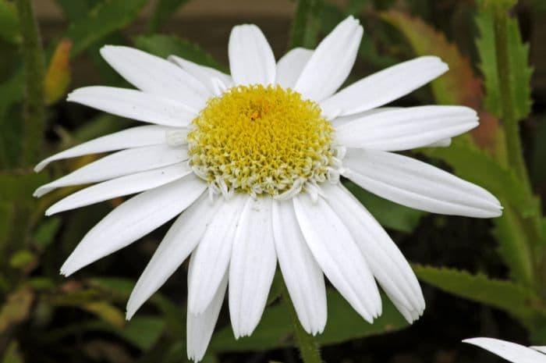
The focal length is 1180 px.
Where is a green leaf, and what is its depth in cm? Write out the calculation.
Location: (332, 332)
Edge pixels: (212, 339), (401, 316)
Size in pixels = √((401 − 212)² + (339 − 316)²) = 190 px
Actual size ≈ 4.5 cm
Distance = focal length × actual size ÷ size in pixels = 1180 × 4.5 ÷ 190 = 27.9 cm
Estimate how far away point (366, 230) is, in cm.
22.1
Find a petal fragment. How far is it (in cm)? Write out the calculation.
Location: (417, 185)
Edge pixels: (344, 160), (500, 210)
Size in pixels = √((500 − 344)² + (210 − 160)²) = 164 px
Actual size ≈ 3.1 cm
Distance = focal length × actual size ÷ size in pixels = 1180 × 3.1 ÷ 164 = 22.3 cm
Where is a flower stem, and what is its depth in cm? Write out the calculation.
Location: (508, 97)
Edge pixels: (497, 6), (528, 187)
Size in pixels = √((528 − 497)² + (187 − 6)²) = 184 px
Actual size ≈ 4.1 cm
Distance = focal length × actual size ÷ size in pixels = 1180 × 4.1 ÷ 184 = 26.3 cm
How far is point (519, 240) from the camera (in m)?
0.294
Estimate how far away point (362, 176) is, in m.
0.229
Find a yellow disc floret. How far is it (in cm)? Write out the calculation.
Location: (260, 141)
Edge pixels: (187, 140), (331, 143)
Size in pixels = √((331 − 187)² + (143 − 140)²) = 144 px
Actual size ≈ 2.9 cm
Distance = focal length × actual size ÷ size in pixels = 1180 × 2.9 ÷ 144 = 23.8 cm
